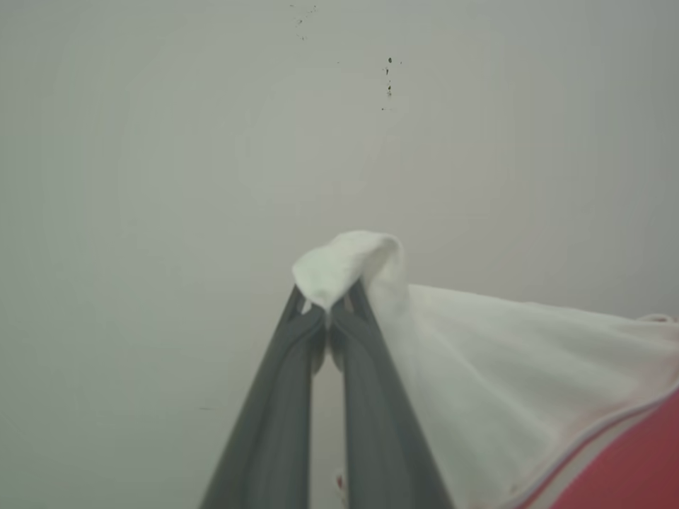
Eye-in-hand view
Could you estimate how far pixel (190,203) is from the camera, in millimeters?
440 mm.
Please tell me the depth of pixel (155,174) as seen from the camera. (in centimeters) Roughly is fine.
43 cm.
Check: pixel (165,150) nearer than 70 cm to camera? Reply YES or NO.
YES.
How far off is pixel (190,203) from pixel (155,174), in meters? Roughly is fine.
0.05 m.
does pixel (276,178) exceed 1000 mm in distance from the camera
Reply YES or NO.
NO.
